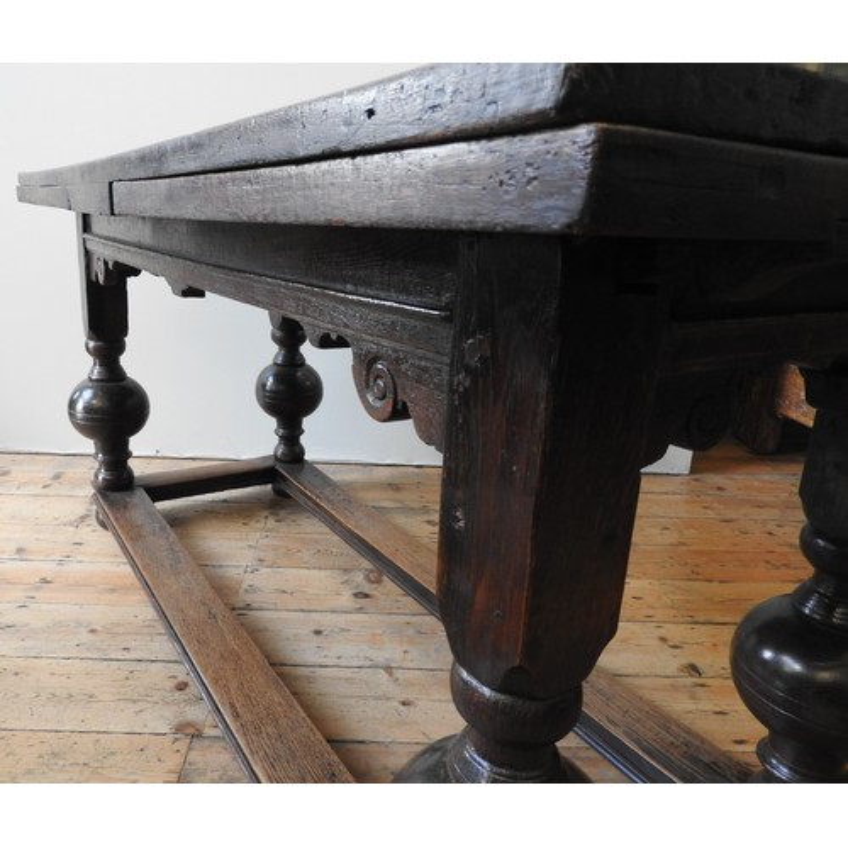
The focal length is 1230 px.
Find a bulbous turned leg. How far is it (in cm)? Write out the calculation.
Position in the image: (107, 379)
Edge pixels: (102, 260), (112, 490)
Size in pixels = √((112 - 102)² + (490 - 260)²) = 230 px
Physical size ≈ 51.0 cm
Depth = focal length · physical size / size in pixels = 1230 · 51.0 / 230 = 272.7 cm
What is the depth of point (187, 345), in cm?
342.3
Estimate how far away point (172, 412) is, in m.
3.480
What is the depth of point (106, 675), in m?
2.097
